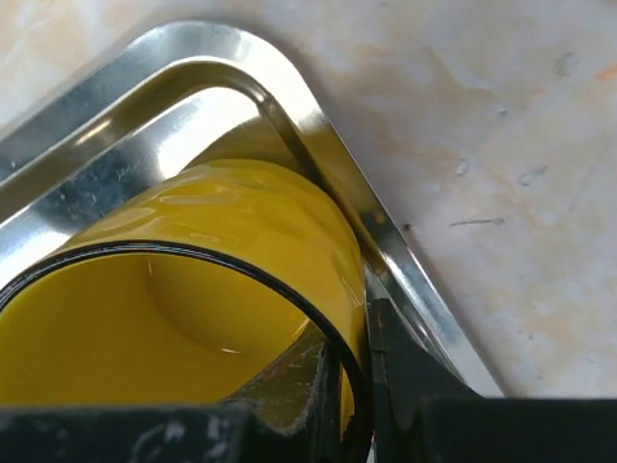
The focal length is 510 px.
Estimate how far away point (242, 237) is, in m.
0.11
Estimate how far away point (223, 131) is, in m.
0.17
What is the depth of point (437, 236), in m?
0.19
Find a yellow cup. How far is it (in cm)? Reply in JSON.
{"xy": [140, 312], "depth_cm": 16.0}
